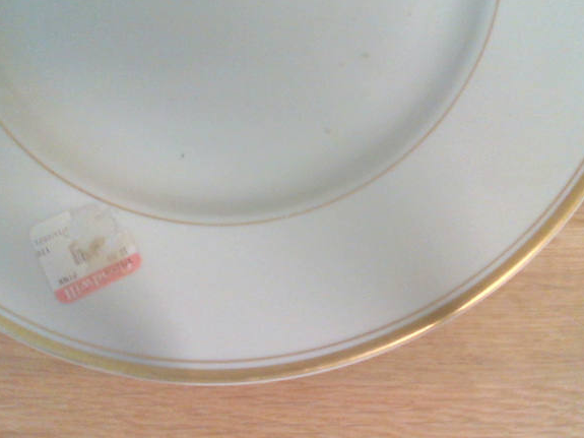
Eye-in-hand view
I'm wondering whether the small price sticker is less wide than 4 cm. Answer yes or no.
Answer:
Yes.
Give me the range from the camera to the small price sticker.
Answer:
18.0 cm.
